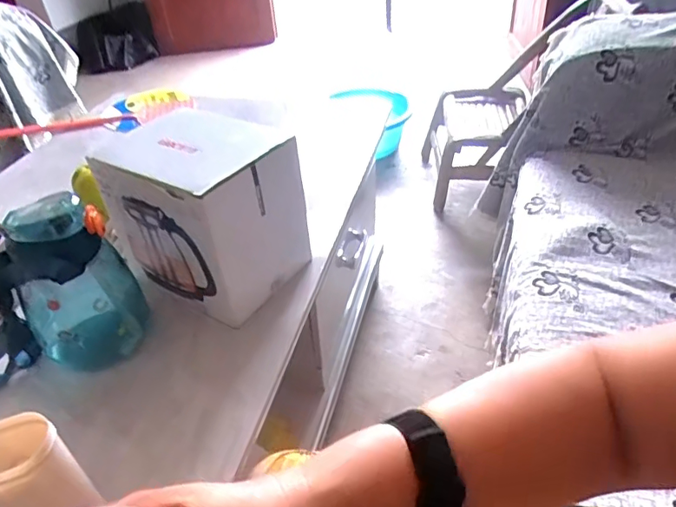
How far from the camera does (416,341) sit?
49.95 inches

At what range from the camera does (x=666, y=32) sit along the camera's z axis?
0.93 m

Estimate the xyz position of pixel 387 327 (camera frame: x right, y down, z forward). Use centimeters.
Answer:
(12.2, 18.4, 129.5)

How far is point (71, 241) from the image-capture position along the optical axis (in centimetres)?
54.4

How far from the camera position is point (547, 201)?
987 mm

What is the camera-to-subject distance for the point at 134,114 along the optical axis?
125.5 cm

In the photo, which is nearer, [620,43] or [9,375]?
[9,375]

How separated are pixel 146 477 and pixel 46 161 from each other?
733 millimetres

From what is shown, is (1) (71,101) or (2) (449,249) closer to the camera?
(2) (449,249)

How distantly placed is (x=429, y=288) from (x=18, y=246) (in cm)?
102.5

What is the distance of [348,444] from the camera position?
276 mm

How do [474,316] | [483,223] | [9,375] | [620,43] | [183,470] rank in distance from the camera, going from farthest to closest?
[483,223] > [474,316] > [620,43] > [9,375] > [183,470]

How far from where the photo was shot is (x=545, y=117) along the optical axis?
1.11 meters

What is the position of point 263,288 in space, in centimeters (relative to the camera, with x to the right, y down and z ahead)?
(-9.4, 4.4, 66.1)

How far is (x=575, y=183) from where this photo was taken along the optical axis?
3.391ft

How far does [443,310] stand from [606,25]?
708 millimetres

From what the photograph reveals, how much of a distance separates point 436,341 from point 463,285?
204 mm

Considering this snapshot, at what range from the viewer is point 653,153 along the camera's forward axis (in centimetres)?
104.2

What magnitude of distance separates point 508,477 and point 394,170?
1.86m

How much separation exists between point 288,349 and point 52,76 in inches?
70.57

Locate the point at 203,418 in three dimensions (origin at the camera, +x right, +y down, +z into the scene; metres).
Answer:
(-0.153, 0.187, 0.594)

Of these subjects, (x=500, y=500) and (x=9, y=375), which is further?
(x=9, y=375)

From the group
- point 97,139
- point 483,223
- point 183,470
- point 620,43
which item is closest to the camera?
point 183,470
